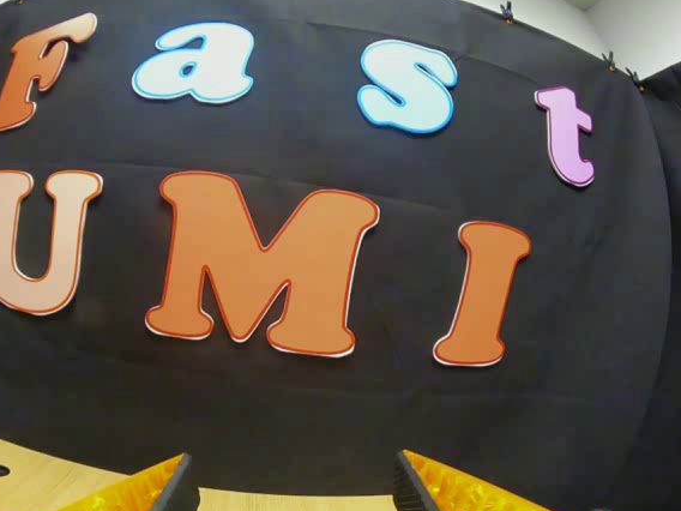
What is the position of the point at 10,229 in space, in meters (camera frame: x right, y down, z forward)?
(-0.607, -0.076, 0.519)

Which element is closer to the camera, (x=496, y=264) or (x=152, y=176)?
(x=152, y=176)

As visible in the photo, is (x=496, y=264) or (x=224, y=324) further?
(x=496, y=264)

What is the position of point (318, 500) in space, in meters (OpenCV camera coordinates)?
(-0.030, 0.594, 0.668)

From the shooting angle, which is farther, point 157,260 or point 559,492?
point 559,492

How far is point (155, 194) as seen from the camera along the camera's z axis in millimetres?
582

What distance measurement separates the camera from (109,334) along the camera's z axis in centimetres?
56.3

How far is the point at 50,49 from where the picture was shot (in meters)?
0.533

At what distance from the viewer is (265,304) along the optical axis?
60.7 cm

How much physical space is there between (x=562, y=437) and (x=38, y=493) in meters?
1.197

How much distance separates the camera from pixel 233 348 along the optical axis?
1.985 ft

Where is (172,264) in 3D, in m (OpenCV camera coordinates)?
(-0.272, 0.013, 0.580)

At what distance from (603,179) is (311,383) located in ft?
2.864

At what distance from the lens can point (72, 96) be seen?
0.550 metres

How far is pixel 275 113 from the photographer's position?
63.1 centimetres

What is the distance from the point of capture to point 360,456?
2.194 ft

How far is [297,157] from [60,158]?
440 mm

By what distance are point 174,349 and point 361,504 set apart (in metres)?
0.555

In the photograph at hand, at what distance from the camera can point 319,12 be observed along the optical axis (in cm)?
65.9

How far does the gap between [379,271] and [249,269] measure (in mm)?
217

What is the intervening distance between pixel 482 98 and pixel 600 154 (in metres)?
0.371
